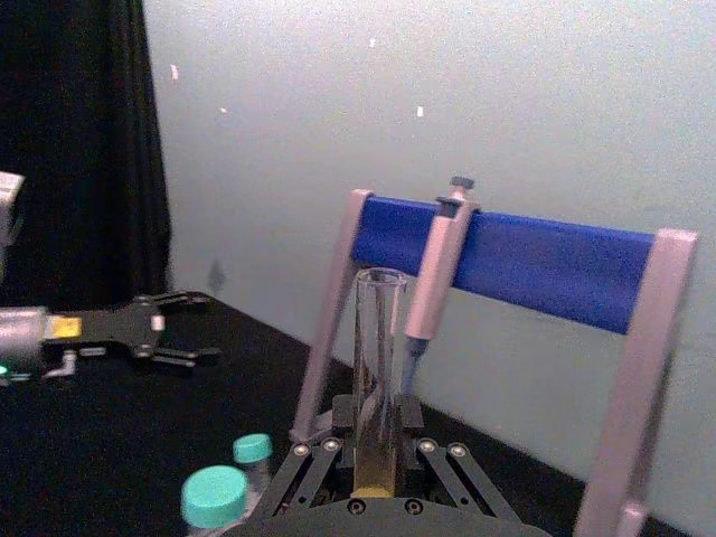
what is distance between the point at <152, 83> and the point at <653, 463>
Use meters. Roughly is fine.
About 1.05 meters apart.
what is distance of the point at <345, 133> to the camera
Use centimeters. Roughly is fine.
The camera is 60 centimeters from the point at <345, 133>.
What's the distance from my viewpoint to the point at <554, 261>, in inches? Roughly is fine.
13 inches or so.
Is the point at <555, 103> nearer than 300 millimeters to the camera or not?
no
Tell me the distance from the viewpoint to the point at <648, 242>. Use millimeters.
279 millimeters, roughly.
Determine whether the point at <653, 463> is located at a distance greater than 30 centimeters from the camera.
yes
